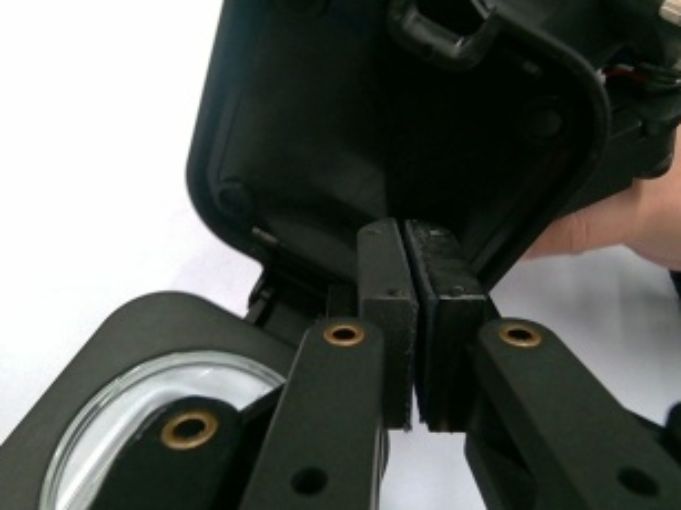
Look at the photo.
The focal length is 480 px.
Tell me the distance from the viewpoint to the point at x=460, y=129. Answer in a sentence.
Its depth is about 90 mm.
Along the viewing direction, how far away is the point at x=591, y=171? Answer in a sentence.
I'd estimate 84 mm.
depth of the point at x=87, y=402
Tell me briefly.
Depth: 101 mm.
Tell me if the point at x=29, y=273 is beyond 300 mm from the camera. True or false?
False
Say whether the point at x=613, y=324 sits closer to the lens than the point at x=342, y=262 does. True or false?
False
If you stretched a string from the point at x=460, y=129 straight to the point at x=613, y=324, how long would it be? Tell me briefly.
232 mm
